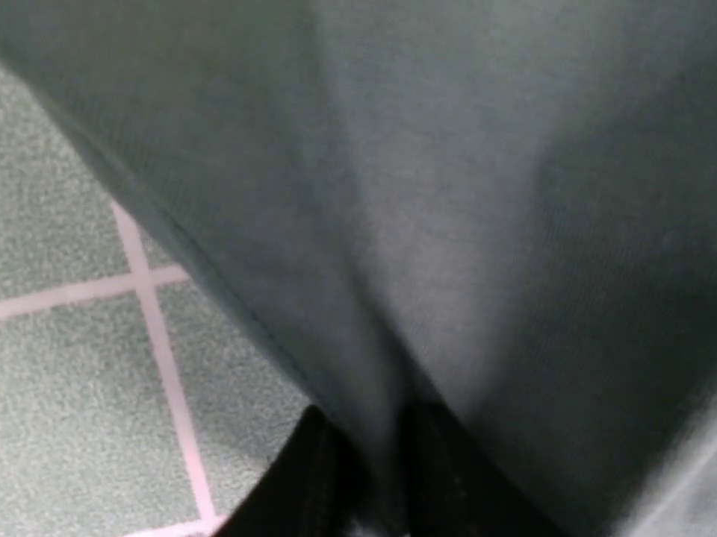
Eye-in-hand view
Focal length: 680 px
depth from camera for pixel 528,407
No need to be exact.

about 113 mm

Looking at this photo, is pixel 207,472 or pixel 247,216 farther from where the picture was taken?

pixel 207,472

Could you estimate how far pixel 554,198 is from the camera? No need to be exact.

about 104 mm

How far into the scene is pixel 86,487, counting from the camera? No need to be exact.

about 121 mm

